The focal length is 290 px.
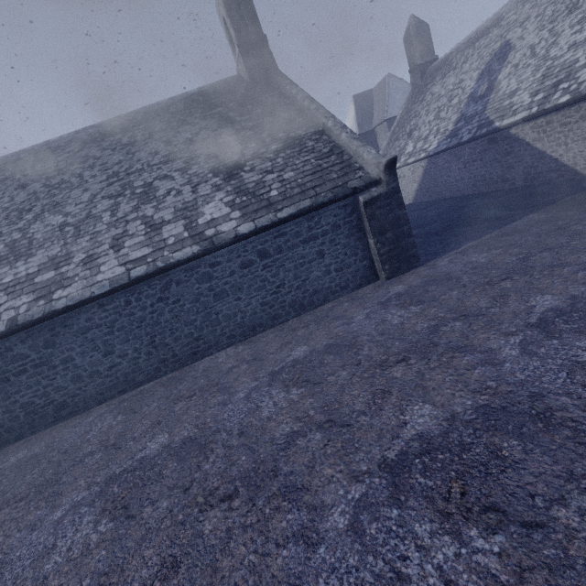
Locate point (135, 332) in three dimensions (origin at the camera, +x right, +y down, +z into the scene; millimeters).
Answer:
(-4355, 1098, 8078)

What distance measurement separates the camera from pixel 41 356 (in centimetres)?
774

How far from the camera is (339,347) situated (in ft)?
20.6

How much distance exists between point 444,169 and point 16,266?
2086 centimetres

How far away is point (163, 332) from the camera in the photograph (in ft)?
27.0

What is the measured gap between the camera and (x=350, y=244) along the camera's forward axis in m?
8.79

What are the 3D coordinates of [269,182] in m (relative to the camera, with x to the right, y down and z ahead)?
(-0.71, -3.35, 8.91)

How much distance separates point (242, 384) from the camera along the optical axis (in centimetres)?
637

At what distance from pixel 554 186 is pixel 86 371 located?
17.7 m

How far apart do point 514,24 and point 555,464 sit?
22638mm

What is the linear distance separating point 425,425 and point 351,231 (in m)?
6.13

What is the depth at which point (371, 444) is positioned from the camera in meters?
3.71

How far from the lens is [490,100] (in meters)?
14.9

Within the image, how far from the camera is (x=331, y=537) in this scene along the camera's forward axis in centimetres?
288

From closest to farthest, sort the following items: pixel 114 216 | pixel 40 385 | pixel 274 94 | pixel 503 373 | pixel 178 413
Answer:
pixel 503 373, pixel 178 413, pixel 40 385, pixel 114 216, pixel 274 94

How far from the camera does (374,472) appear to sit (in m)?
3.34

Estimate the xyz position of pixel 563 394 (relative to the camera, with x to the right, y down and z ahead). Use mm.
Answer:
(3109, 1163, 3367)

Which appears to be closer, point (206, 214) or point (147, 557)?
point (147, 557)

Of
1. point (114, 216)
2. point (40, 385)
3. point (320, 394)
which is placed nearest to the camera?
point (320, 394)

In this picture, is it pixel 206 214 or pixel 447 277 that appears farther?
pixel 206 214

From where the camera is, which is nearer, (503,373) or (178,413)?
(503,373)

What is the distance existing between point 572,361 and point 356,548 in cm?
348

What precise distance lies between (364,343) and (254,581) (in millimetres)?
4090
